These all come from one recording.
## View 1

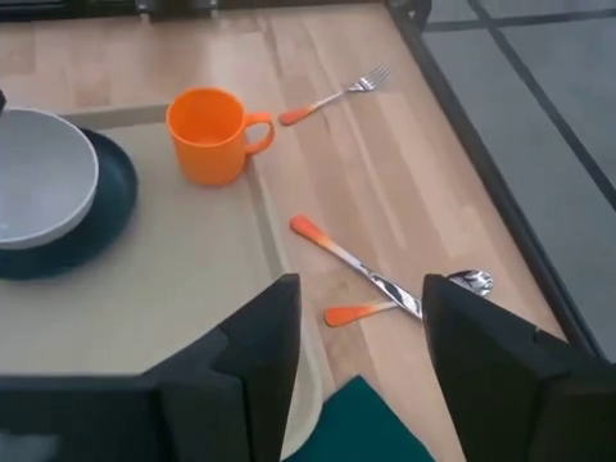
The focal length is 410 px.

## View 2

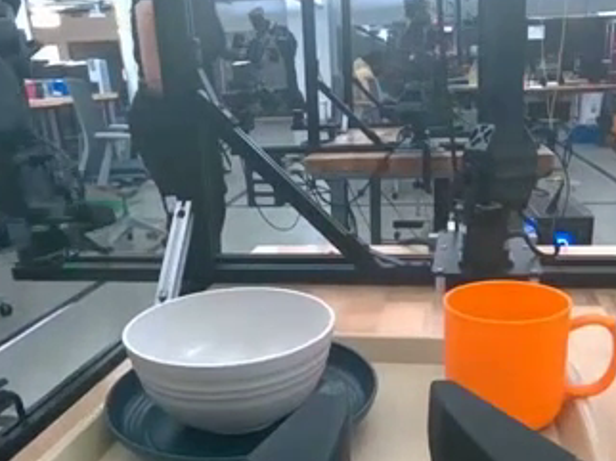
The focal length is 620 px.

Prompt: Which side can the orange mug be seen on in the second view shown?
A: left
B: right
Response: B

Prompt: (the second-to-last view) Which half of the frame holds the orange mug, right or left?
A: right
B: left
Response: B

